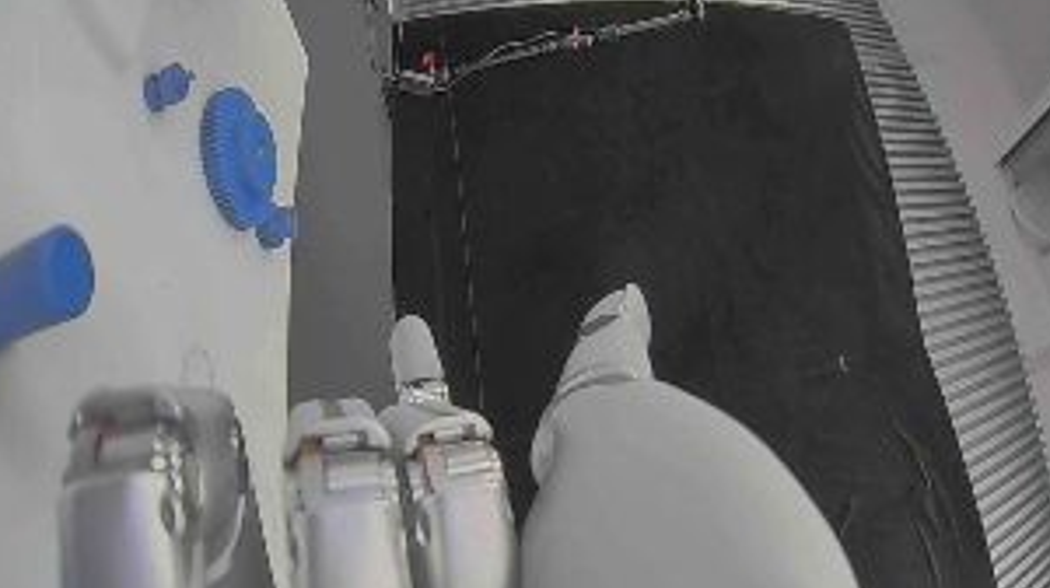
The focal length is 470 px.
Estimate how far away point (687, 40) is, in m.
1.10
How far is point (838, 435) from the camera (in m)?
0.97
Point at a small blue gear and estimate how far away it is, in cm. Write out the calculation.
Position in the image: (239, 159)
Edges: (238, 89), (238, 225)
Span in pixels = 225 − 89 = 136 px
Physical span ≈ 6.0 cm
Depth = focal length × physical span ÷ span in pixels = 470 × 6.0 ÷ 136 = 20.7 cm
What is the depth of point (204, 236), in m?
0.19
